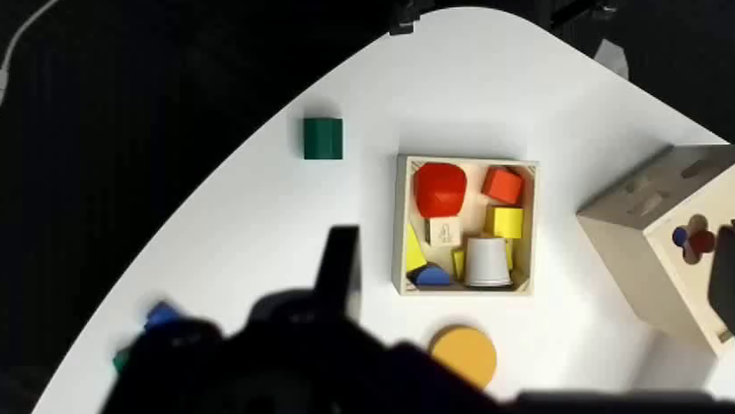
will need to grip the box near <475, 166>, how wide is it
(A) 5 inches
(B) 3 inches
(A)
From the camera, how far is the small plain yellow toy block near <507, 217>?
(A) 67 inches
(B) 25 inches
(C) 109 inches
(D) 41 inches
(B)
